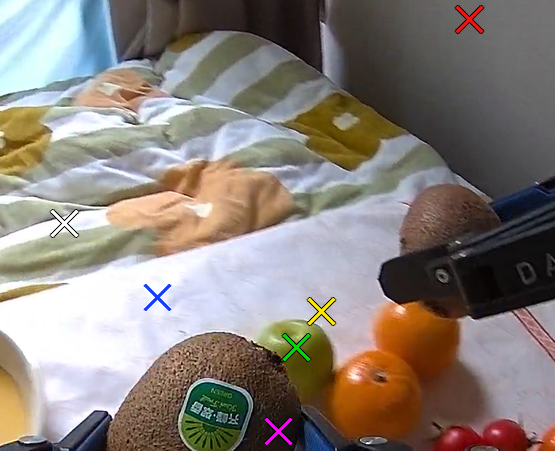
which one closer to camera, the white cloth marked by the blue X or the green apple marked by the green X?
green apple
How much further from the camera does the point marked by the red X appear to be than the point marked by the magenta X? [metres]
0.843
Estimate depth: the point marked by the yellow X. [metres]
0.384
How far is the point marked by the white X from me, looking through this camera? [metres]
0.724
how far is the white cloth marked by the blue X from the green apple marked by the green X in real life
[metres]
0.140
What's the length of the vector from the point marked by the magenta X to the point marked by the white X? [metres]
0.683
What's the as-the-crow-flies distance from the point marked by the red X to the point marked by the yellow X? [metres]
0.863
